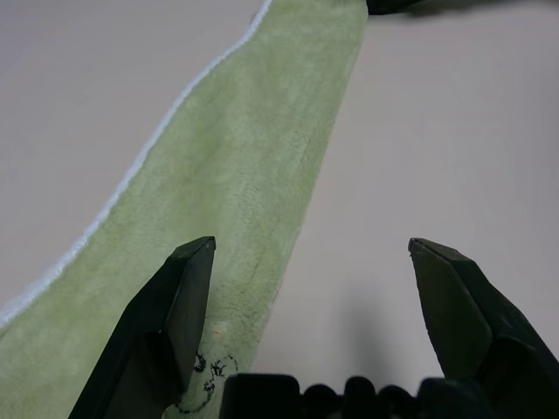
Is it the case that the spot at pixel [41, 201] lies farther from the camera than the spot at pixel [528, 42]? no
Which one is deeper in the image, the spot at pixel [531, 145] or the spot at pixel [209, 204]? the spot at pixel [531, 145]
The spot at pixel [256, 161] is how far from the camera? about 9.1 in
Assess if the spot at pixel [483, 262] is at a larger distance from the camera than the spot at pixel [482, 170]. no
